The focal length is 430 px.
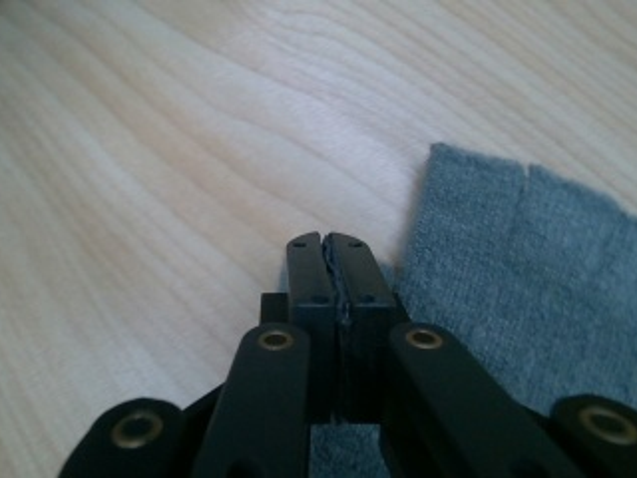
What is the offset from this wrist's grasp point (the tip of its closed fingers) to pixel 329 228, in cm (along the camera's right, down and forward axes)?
(0.2, -1.2, 0.7)

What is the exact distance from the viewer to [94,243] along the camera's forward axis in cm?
11.8

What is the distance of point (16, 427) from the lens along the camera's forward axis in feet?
0.348

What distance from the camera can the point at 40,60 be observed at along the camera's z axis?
13.3cm

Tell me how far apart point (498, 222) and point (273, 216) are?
57 millimetres

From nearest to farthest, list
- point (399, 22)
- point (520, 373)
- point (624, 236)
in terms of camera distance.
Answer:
point (520, 373)
point (624, 236)
point (399, 22)

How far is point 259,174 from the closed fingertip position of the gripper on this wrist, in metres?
0.034

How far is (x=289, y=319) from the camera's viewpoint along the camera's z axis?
7.7cm

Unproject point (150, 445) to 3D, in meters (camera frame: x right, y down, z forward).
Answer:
(-0.020, 0.025, 0.050)

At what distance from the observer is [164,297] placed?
11.4 cm

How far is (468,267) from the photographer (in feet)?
0.319

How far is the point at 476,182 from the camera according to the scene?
0.111 metres

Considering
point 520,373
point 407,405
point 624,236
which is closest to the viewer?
point 407,405

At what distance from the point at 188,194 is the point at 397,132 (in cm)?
6.3

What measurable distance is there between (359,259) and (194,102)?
7.6cm

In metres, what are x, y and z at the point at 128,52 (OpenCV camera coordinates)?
(-0.061, -0.059, 0.133)

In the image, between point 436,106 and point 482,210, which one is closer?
point 482,210

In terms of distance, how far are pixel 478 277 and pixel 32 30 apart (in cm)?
15.5

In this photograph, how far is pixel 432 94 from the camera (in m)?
0.129

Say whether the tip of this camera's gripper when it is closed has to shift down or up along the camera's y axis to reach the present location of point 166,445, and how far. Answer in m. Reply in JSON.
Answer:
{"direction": "down", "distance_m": 0.016}

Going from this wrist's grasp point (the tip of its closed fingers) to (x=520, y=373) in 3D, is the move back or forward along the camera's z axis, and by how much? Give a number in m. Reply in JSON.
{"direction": "back", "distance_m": 0.021}

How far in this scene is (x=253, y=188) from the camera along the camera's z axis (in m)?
0.122

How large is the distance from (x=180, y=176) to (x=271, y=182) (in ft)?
0.088

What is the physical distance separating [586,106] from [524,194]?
1.78 inches

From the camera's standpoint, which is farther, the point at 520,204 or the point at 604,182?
the point at 604,182

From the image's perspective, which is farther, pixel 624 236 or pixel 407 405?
pixel 624 236

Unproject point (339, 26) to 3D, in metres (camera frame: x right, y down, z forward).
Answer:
(0.006, -0.066, 0.135)
